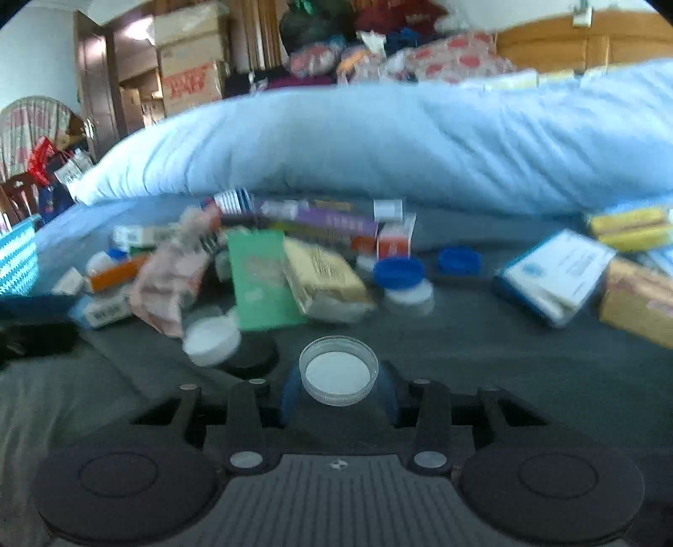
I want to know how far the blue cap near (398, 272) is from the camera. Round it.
24 centimeters
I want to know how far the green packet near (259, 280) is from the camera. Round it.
24 centimeters
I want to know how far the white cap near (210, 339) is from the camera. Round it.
20 centimeters
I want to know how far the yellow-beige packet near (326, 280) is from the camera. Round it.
22 centimeters
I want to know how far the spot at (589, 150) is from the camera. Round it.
28 centimeters
